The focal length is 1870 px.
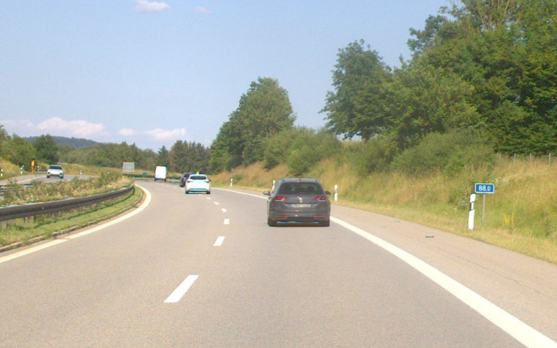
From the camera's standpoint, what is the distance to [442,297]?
23830 millimetres

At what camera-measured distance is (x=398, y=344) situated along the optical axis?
17174mm

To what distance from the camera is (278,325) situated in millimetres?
19286

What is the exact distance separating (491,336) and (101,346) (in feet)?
12.4

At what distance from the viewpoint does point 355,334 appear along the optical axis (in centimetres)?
1836

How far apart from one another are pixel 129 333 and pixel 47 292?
22.4 ft

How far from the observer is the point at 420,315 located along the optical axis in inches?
805

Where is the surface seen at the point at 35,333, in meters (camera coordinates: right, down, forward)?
(-2.39, 1.56, 18.53)

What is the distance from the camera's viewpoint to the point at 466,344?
56.2 ft

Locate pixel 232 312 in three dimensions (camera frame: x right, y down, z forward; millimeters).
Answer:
(-518, 1568, 21325)

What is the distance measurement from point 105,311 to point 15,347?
4.26 m

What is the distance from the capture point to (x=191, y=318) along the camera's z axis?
20.2 meters

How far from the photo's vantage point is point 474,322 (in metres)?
19.6

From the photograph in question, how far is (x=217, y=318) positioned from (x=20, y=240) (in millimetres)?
18216

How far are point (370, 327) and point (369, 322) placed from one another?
0.36 metres

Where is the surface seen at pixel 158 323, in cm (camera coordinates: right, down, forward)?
(-125, 154, 1939)

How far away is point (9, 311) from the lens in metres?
21.5

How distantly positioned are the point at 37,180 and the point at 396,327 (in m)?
37.6
